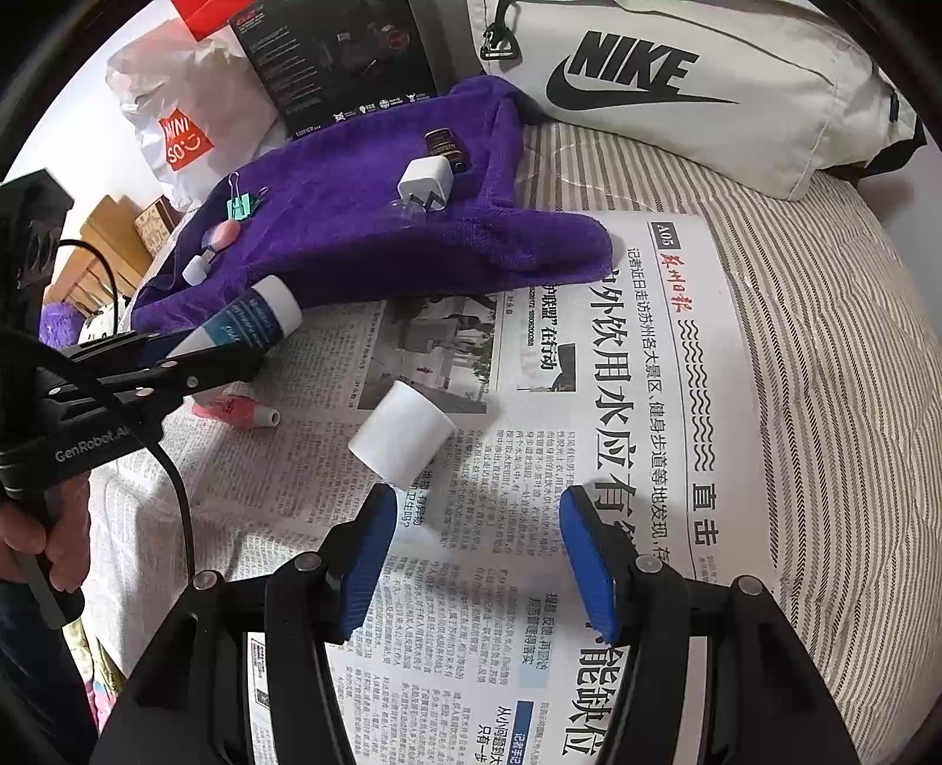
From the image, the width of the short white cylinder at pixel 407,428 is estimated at 3 centimetres.
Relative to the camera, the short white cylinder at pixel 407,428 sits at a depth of 12 centimetres.
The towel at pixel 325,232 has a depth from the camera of 22 centimetres.
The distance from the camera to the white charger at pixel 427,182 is 18 centimetres.
